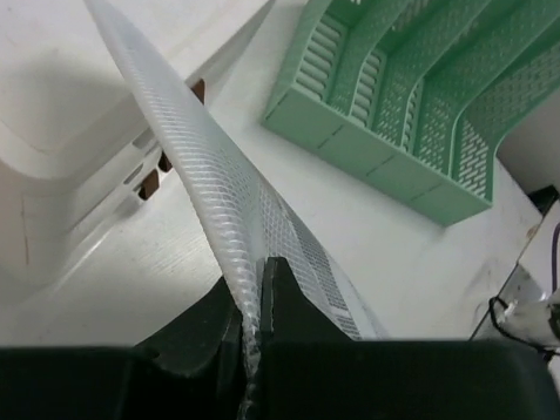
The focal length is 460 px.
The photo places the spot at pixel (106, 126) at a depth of 241 millimeters.
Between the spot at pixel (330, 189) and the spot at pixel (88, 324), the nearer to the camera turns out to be the spot at pixel (88, 324).
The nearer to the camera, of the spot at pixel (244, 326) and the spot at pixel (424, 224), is the spot at pixel (244, 326).
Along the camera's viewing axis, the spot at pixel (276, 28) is 675 millimeters out.
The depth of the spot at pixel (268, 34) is 664 millimeters.
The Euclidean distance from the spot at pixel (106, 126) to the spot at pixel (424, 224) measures 531 millimeters.
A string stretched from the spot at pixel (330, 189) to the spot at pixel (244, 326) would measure 524 millimeters.
